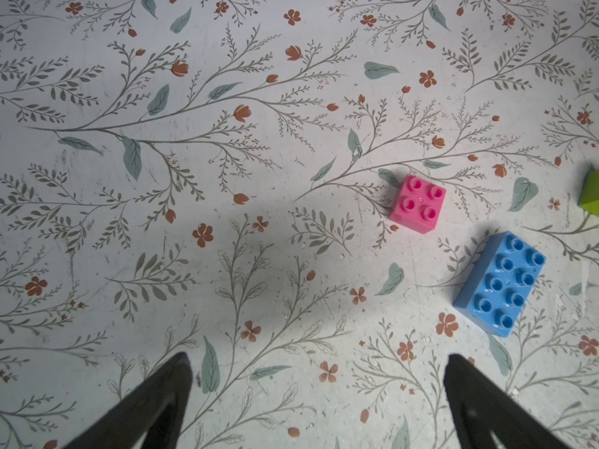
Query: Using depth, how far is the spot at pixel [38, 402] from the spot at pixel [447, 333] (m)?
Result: 0.292
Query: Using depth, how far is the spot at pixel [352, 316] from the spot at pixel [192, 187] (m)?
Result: 0.161
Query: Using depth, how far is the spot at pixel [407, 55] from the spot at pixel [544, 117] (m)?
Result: 0.134
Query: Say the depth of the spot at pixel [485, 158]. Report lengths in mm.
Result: 203
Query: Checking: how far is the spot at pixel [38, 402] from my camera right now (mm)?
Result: 192
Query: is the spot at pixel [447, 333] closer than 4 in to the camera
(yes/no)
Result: No.
